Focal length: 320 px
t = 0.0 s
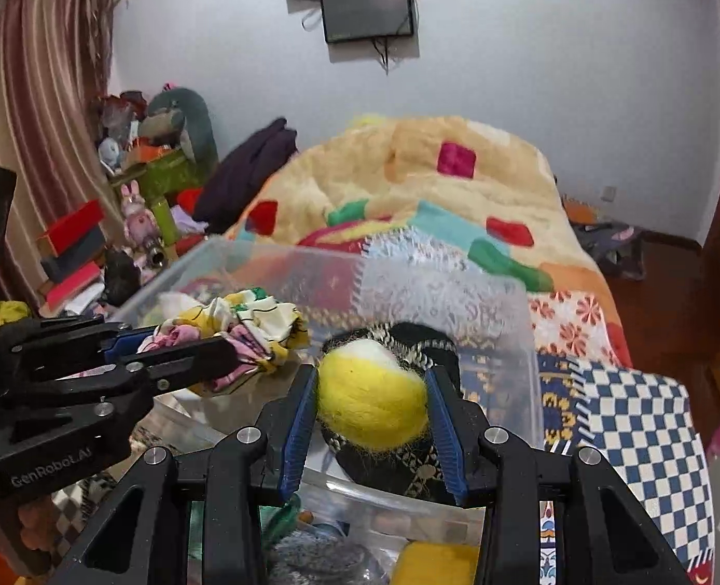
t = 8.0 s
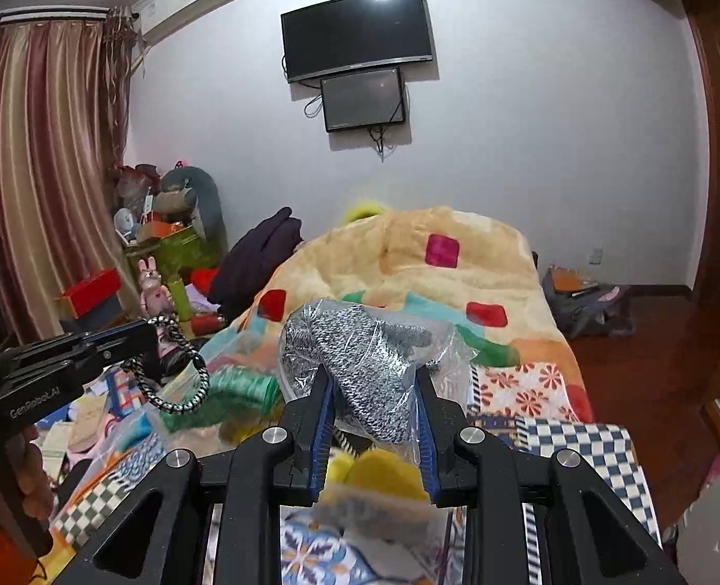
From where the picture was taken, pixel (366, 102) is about 1.325 metres away.
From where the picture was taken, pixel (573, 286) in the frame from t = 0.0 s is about 0.368 metres away.
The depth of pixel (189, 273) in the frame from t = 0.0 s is 0.234 metres.
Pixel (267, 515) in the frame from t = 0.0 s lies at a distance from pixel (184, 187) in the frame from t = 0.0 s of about 1.756 metres.
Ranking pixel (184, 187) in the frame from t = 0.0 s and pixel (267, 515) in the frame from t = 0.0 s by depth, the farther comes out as pixel (184, 187) in the frame from t = 0.0 s.
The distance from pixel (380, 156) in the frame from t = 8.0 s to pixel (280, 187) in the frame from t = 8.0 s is 0.578 metres.
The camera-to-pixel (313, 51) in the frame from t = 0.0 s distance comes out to 1.197 metres.
